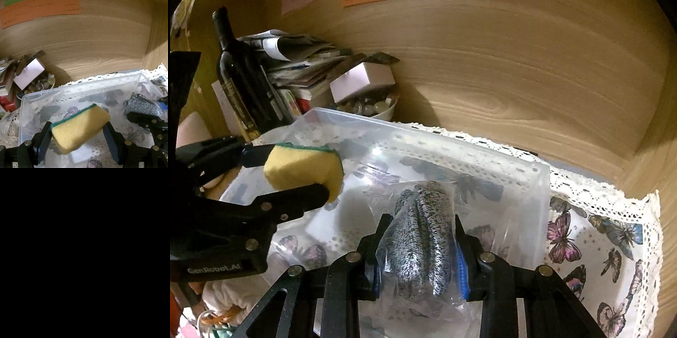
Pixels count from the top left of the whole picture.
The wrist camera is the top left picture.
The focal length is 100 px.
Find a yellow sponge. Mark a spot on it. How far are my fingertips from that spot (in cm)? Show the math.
Where the fingertips would meet: at (78, 124), depth ≈ 13.1 cm
Yellow sponge: at (80, 126), depth ≈ 9.8 cm
Forward = object depth − fingertip depth = 9.8 − 13.1 = -3.3 cm
Right of the fingertips ≈ 0.2 cm
Down from the fingertips ≈ -0.7 cm
Distance = √(forward² + right² + down²) = √((-3.3)² + 0.2² + (-0.7)²) = 3.4 cm
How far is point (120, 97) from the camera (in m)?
0.247
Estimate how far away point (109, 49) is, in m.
0.299
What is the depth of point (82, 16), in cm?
19.8
